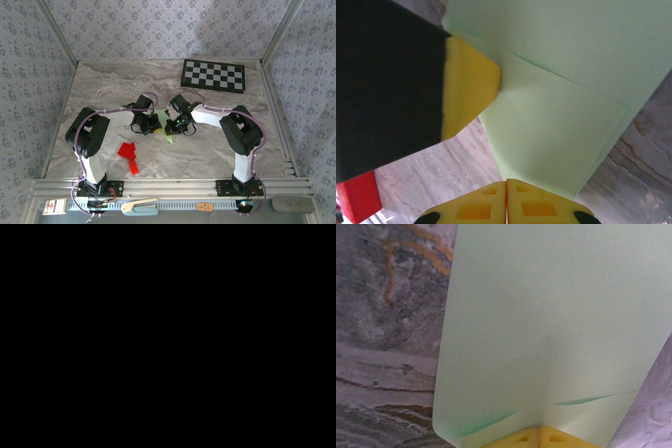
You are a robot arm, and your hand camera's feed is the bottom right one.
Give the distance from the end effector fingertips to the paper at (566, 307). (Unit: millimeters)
53

